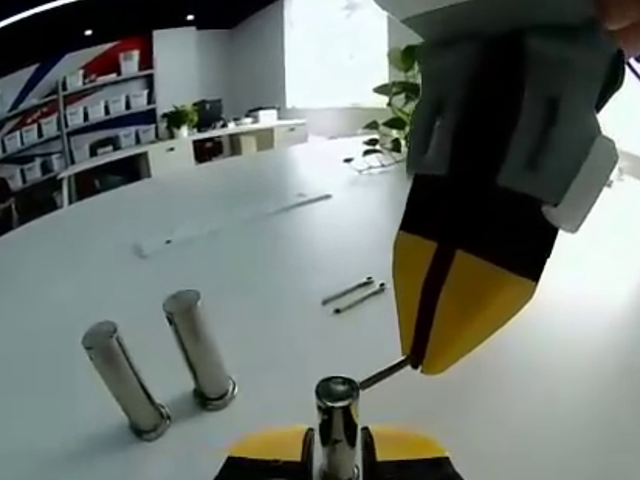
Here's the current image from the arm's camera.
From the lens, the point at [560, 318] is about 210 mm away.
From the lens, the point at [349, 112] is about 3483 mm away.
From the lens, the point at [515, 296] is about 81 mm away.
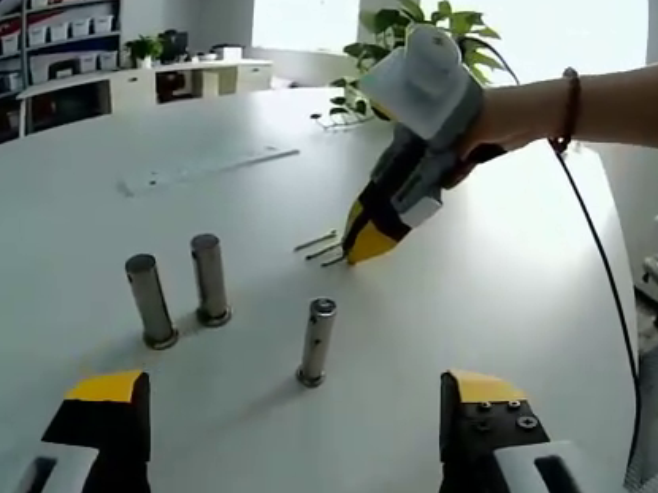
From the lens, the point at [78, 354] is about 178 mm away.
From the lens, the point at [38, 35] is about 2587 mm away.
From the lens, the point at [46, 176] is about 396 mm away.
